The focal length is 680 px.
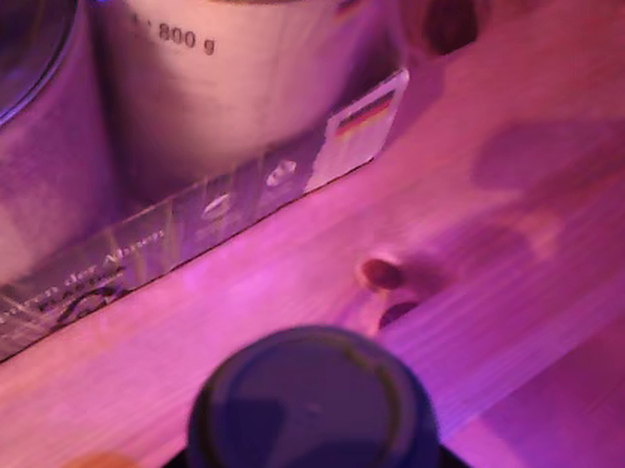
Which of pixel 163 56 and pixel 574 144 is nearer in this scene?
pixel 163 56

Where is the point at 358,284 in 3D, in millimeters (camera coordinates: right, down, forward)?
(18, 20, 265)

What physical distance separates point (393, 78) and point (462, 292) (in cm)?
8.8

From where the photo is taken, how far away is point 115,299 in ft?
0.797

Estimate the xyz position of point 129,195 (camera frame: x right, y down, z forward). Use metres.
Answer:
(-0.061, -0.013, 0.225)

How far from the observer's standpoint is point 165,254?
0.236 metres

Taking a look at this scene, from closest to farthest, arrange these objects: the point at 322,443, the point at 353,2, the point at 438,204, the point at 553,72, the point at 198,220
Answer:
the point at 322,443
the point at 353,2
the point at 198,220
the point at 438,204
the point at 553,72

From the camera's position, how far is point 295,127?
22.4 centimetres

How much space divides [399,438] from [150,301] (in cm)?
18.2

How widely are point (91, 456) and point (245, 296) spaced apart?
78 mm

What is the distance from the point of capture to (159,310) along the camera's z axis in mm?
247

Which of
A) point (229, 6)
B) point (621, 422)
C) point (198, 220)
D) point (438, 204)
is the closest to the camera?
point (229, 6)

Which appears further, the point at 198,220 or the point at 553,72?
the point at 553,72

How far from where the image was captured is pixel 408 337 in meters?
0.259

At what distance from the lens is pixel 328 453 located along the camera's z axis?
0.258 feet

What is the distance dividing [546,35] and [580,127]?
2.10 inches

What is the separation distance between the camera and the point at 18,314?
0.204 m

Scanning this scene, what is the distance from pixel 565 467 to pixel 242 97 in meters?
0.174

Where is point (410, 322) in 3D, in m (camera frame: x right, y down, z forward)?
(0.038, 0.034, 0.262)

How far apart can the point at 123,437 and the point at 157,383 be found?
0.021 metres

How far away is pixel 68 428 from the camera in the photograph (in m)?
0.223

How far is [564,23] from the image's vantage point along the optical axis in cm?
34.7

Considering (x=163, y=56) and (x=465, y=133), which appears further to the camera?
(x=465, y=133)
